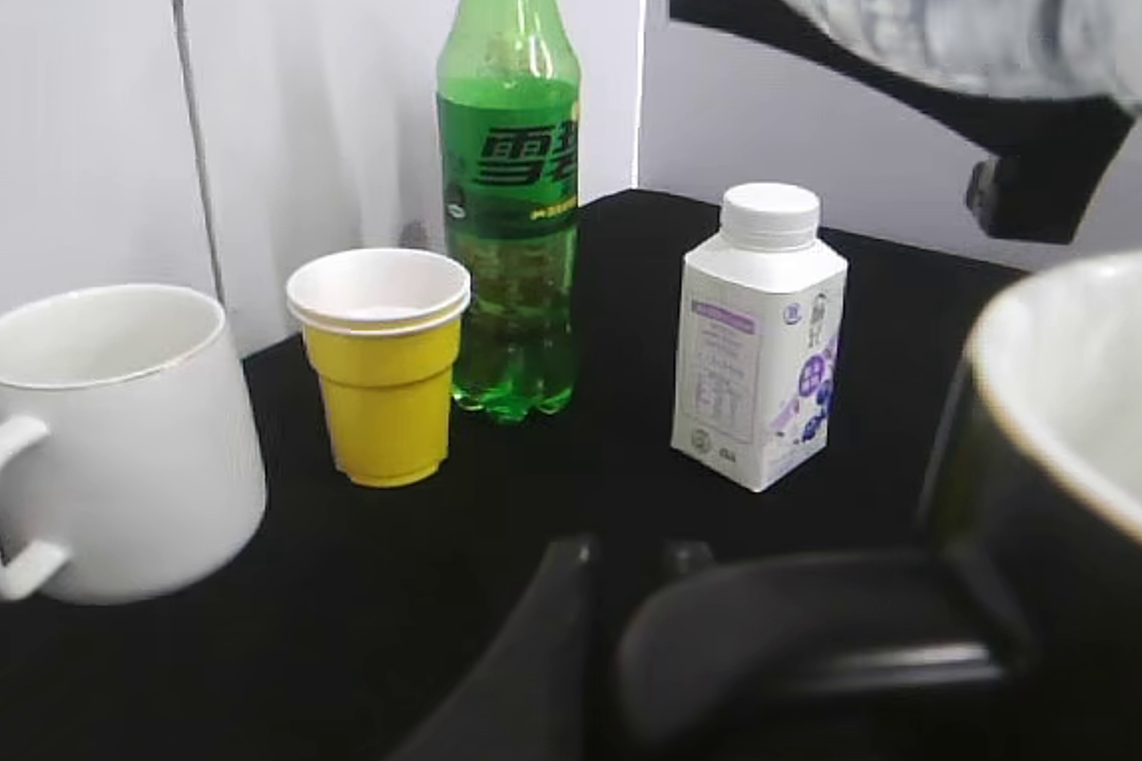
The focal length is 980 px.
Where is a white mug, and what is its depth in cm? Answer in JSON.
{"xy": [116, 481], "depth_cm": 32.2}
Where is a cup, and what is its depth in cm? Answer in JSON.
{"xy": [377, 431], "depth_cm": 39.7}
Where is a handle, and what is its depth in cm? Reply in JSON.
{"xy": [4, 582], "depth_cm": 30.2}
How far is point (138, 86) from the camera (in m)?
0.425
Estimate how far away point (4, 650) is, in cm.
31.4
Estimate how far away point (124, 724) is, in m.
0.290
